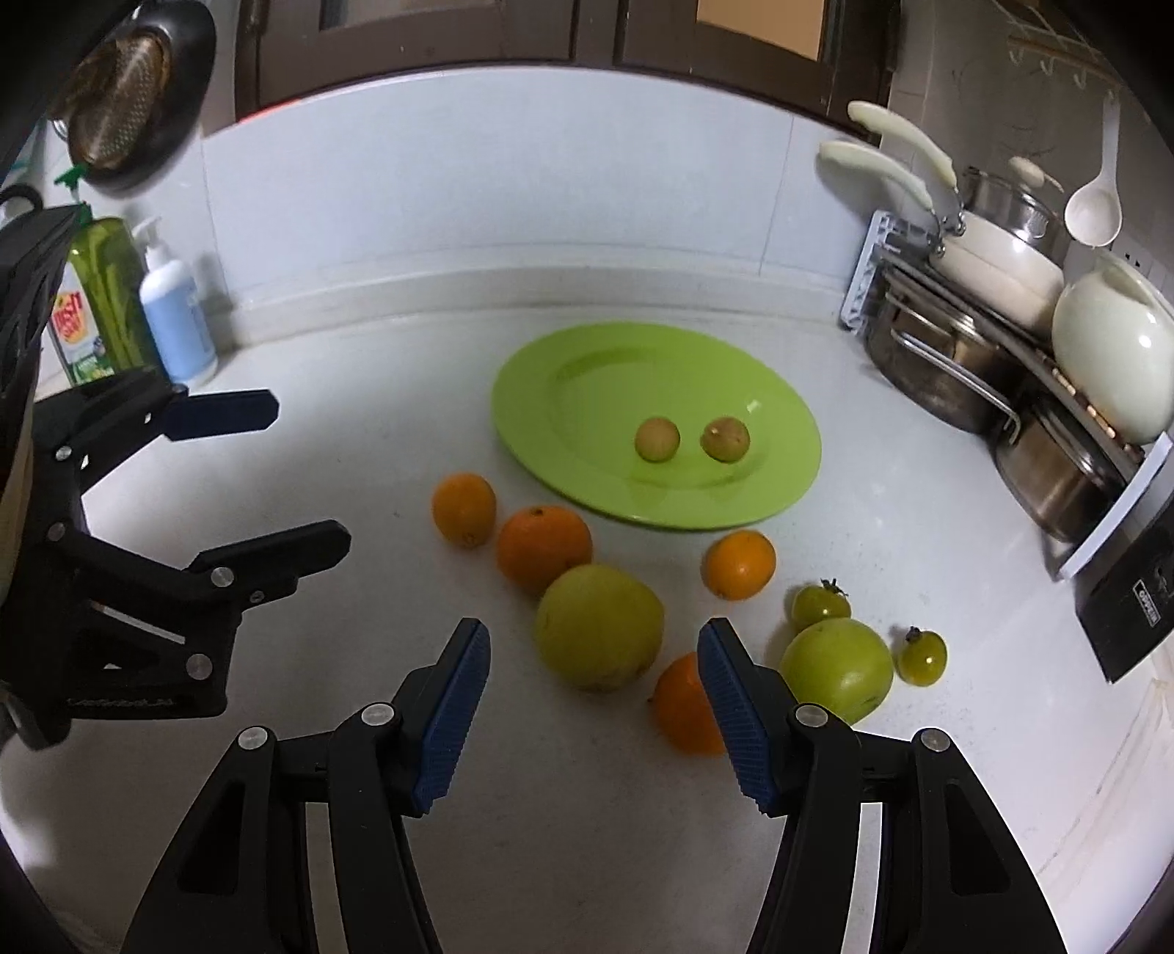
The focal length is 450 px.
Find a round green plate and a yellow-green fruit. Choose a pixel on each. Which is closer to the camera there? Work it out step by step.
Round green plate: pixel (572, 398), depth ≈ 30.6 cm
Yellow-green fruit: pixel (601, 624), depth ≈ 15.3 cm
Compare the depths: 15.3 < 30.6
Answer: yellow-green fruit
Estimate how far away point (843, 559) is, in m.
0.23
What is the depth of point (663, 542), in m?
0.23
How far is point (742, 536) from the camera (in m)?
0.21
